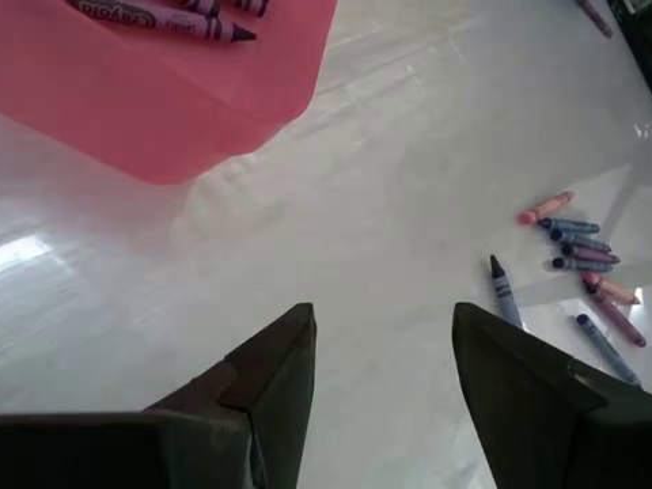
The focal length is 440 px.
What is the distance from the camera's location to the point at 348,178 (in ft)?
0.725

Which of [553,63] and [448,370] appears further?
[553,63]

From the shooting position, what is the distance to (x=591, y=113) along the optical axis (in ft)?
1.495

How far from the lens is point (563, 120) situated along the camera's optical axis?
1.379 feet

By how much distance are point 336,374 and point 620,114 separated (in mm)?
515

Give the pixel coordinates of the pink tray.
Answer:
[137, 82]

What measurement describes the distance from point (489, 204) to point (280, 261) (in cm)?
17.1

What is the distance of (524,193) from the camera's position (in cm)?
32.5

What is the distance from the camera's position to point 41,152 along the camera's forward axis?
0.482 feet

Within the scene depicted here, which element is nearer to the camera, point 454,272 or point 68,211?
point 68,211

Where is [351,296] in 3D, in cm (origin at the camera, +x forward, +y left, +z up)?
(20.0, -1.2, -2.4)

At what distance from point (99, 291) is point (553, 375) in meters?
0.134

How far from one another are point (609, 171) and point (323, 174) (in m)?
0.365

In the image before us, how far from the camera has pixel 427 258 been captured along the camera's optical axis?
0.238 meters

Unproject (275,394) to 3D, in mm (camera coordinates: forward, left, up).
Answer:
(69, 8, -24)

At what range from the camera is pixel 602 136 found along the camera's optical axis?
45.3 centimetres

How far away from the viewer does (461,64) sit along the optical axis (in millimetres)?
327

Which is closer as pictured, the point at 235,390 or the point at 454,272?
the point at 235,390
